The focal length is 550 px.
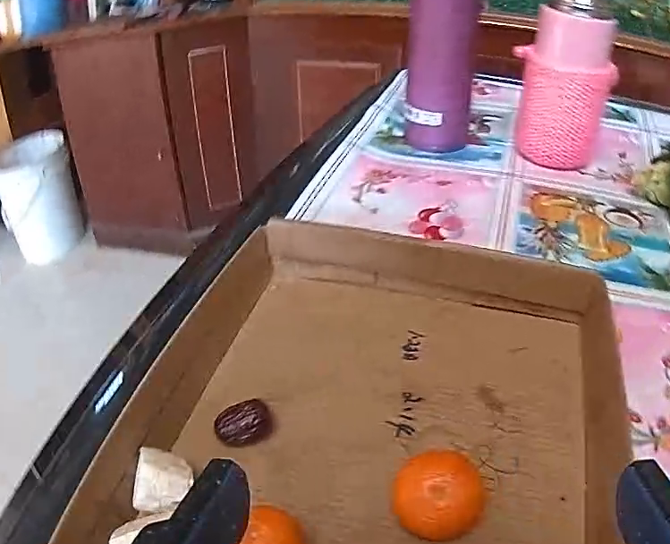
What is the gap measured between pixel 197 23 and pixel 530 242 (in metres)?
1.240

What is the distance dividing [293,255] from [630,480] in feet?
0.876

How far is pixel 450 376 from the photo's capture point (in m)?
0.273

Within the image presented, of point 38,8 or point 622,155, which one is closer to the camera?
point 622,155

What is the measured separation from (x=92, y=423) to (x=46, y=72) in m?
1.982

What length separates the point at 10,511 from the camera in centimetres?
22.7

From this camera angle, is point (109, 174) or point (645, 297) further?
point (109, 174)

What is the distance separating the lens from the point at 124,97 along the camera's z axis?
141.9 centimetres

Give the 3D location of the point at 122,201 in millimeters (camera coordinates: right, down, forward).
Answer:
(-677, -227, 1648)

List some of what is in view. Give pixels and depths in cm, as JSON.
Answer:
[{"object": "pink knitted-sleeve bottle", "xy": [567, 89], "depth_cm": 41.9}, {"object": "dark date", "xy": [242, 422], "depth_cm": 24.3}, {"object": "shallow cardboard box", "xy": [594, 394], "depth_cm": 24.3}, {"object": "purple flask", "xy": [444, 31], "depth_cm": 43.6}]

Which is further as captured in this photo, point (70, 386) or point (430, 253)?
point (70, 386)

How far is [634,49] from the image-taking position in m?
1.080

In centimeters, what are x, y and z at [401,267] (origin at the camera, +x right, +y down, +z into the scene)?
(3.9, -0.3, 32.1)

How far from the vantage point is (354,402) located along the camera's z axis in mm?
264

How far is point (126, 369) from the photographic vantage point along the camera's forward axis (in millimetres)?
297

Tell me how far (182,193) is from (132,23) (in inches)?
20.34

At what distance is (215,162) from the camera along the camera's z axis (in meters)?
1.568

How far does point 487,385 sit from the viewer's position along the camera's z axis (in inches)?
10.49
